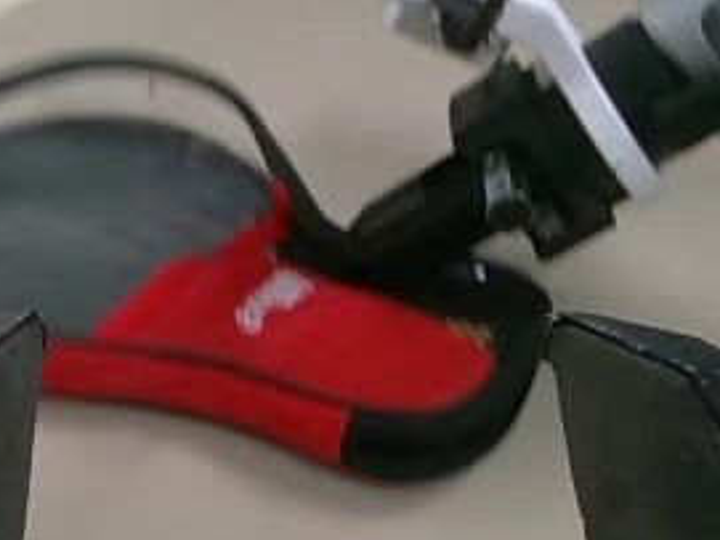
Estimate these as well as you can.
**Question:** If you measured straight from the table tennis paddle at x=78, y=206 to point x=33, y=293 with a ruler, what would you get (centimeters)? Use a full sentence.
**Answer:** Taking depth into account, the table tennis paddle at x=78, y=206 and point x=33, y=293 are 5.6 centimeters apart.

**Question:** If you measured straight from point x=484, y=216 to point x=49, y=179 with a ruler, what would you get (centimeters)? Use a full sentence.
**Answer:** Taking depth into account, point x=484, y=216 and point x=49, y=179 are 17.6 centimeters apart.

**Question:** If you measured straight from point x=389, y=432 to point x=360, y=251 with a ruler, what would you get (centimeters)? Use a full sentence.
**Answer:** Taking depth into account, point x=389, y=432 and point x=360, y=251 are 7.7 centimeters apart.

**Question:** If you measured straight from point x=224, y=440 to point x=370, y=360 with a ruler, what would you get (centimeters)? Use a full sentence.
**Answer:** Taking depth into account, point x=224, y=440 and point x=370, y=360 are 5.1 centimeters apart.

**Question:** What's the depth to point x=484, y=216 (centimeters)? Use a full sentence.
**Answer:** Point x=484, y=216 appears at a camera distance of 33.9 centimeters.

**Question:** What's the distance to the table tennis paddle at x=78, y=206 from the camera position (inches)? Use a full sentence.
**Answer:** From where the picture was taken, the table tennis paddle at x=78, y=206 is about 15.5 inches away.

